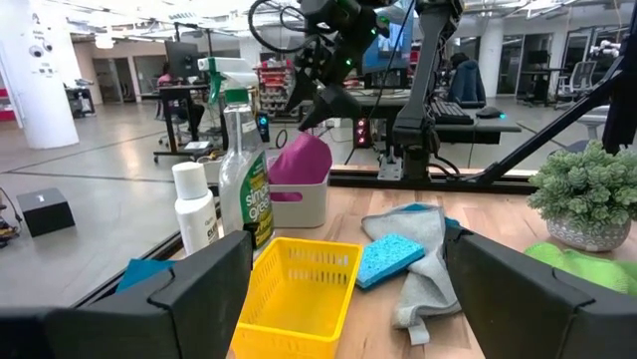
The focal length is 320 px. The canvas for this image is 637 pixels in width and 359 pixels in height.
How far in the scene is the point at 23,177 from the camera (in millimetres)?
3624

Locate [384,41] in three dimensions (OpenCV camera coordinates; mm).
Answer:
(218, -485, 1106)

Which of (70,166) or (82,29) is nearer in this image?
(70,166)

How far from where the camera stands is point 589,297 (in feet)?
0.200

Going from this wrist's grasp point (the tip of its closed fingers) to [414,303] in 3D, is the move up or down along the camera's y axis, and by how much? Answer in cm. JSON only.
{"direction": "down", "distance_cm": 11.0}

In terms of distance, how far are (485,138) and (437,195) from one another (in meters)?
0.521

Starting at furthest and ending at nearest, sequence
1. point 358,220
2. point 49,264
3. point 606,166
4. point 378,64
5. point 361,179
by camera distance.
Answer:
point 49,264 > point 378,64 > point 361,179 > point 358,220 > point 606,166

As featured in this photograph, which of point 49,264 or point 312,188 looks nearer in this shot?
point 312,188

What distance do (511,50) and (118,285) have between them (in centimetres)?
557.2

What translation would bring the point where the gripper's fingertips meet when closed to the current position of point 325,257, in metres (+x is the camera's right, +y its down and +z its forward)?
(-0.005, 0.071, 0.279)

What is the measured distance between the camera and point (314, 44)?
0.480 m

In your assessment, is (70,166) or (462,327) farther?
(70,166)

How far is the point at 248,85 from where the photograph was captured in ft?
1.410

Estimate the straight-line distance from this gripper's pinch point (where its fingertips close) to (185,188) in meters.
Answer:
0.212

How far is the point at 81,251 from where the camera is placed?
2152mm

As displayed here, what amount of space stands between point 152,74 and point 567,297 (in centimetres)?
636.7

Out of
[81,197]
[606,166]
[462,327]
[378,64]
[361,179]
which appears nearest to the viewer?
[462,327]

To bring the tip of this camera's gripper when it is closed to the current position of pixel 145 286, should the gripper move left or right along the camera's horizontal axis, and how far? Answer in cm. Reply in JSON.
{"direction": "left", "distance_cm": 4.6}

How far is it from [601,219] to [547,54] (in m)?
5.415

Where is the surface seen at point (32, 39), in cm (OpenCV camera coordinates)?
(-383.0, -189.2, 423.4)

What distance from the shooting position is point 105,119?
18.778 ft

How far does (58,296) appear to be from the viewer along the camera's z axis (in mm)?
1725

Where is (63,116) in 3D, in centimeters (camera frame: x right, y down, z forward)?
(-376.1, -96.4, 464.3)

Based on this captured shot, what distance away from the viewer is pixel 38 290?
177.7 centimetres

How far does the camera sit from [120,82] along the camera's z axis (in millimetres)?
5475

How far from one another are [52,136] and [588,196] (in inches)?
235.21

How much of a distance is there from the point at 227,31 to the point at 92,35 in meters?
2.241
